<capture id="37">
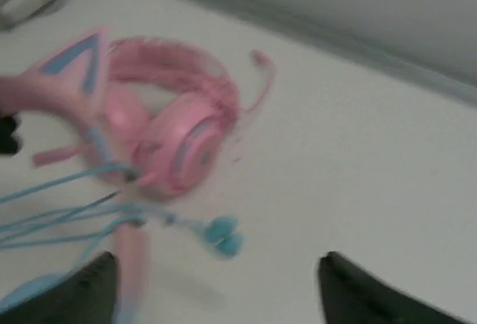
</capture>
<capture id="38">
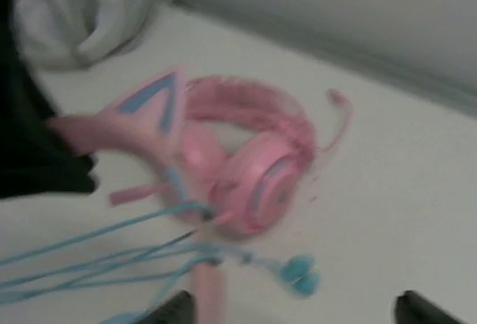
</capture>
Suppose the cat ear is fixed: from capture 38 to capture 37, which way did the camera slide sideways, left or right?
Right
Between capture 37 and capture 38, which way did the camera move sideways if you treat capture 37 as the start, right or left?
Left
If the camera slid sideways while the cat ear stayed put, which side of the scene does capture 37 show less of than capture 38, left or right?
Left
